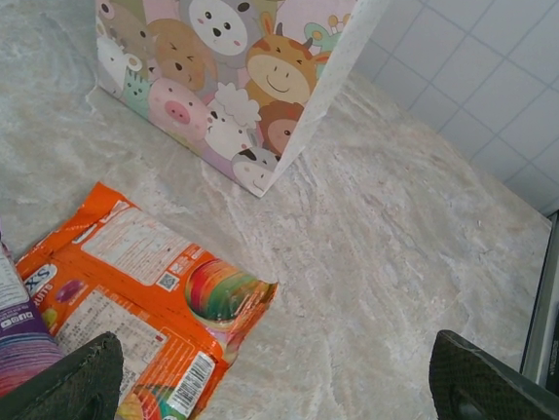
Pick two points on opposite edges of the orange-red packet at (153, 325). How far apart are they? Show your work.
Actual size ≈ 16.4 cm
Endpoints: (31, 248), (226, 371)
Size in pixels = sqrt((226 - 31)^2 + (371 - 248)^2) = 231 px
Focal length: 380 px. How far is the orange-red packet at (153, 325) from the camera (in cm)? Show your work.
Distance from the camera = focal length * actual size / size in pixels = 380 * 16.4 / 231 = 27.0 cm
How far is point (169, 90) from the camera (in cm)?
34.8
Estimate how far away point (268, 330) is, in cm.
30.4
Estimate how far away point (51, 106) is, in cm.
36.0
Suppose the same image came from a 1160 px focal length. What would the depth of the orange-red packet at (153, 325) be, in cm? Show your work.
Distance from the camera = focal length * actual size / size in pixels = 1160 * 16.4 / 231 = 82.4 cm
